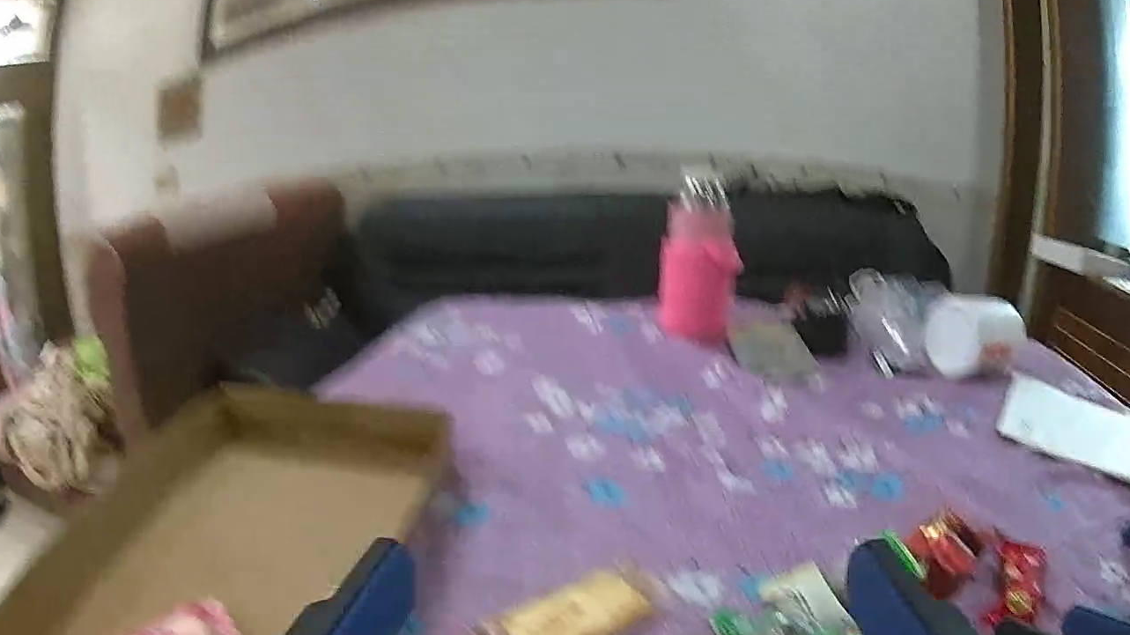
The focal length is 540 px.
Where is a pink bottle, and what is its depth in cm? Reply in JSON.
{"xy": [698, 267], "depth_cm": 55.2}
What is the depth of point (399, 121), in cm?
154.3
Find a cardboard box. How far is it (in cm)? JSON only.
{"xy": [253, 502], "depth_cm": 27.7}
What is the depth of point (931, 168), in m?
1.546
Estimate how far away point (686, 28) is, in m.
1.417
